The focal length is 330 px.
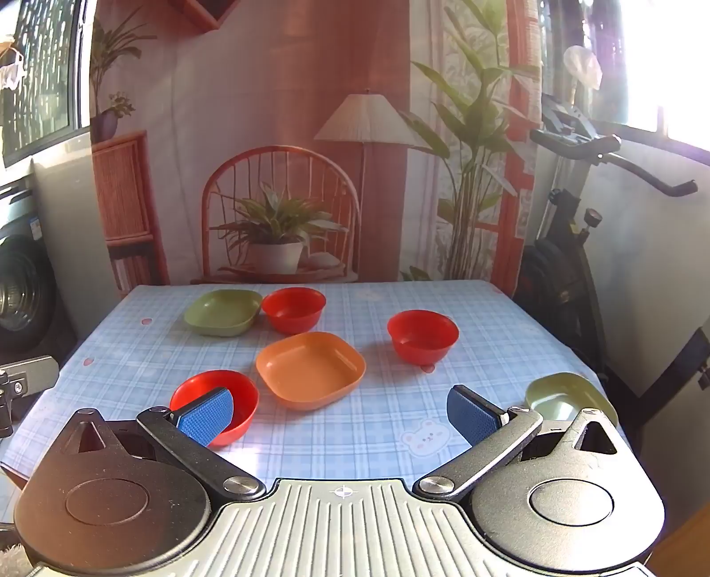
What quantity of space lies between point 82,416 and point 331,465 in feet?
1.10

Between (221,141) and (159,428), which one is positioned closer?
(159,428)

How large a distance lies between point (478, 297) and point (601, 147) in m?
0.44

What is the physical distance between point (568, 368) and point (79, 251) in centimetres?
174.8

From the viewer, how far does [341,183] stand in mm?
767

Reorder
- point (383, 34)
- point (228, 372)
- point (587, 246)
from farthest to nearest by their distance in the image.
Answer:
point (587, 246)
point (383, 34)
point (228, 372)

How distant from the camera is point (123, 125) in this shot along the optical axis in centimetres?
61.8

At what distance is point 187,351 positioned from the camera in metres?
0.54

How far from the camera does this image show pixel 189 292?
738 millimetres

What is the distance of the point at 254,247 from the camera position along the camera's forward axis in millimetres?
836

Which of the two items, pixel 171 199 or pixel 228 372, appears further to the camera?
pixel 171 199

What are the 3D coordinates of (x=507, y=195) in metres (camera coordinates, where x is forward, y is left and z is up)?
(0.792, -0.456, 0.315)

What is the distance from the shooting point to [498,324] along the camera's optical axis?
2.030ft

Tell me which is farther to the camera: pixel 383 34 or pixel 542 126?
pixel 542 126

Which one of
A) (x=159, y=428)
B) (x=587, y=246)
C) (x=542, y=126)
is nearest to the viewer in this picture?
(x=159, y=428)

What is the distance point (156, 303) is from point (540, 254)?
110.2 cm

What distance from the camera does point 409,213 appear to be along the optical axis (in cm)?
82.0

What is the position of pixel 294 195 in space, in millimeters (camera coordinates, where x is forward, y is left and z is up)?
(775, 114, 280)

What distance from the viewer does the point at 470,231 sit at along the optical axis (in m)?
0.84

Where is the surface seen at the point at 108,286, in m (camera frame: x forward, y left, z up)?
(1.225, 1.050, 0.110)

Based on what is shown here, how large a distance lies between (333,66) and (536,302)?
2.958ft

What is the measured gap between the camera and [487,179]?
770mm

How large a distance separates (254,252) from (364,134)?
16.13 inches
